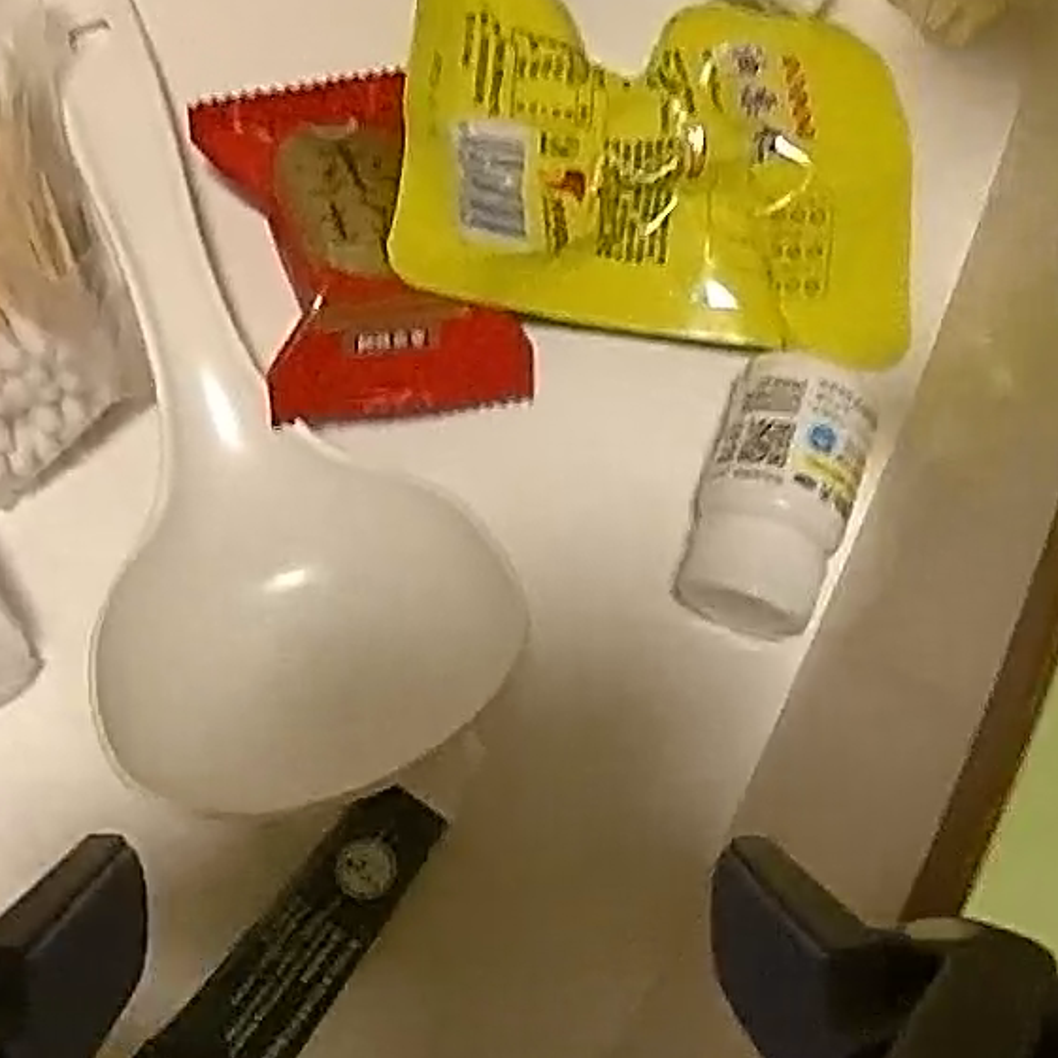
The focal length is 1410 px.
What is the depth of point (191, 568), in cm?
23.9
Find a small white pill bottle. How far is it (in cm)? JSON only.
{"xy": [776, 495], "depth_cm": 23.5}
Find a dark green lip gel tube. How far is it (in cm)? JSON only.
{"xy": [289, 962], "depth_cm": 22.9}
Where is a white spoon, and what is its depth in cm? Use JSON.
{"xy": [272, 608], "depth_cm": 23.7}
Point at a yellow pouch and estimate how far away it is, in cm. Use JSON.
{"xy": [644, 183], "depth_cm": 26.2}
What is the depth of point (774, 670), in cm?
25.5
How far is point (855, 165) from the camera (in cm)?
26.8
